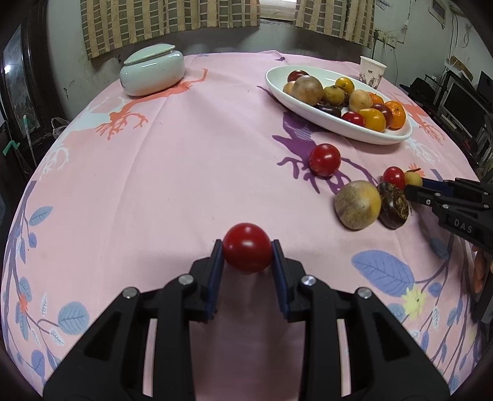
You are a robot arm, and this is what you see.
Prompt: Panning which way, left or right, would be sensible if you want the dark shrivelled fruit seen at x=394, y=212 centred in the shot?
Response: right

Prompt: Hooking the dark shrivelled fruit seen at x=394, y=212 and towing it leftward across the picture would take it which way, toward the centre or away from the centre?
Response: toward the centre

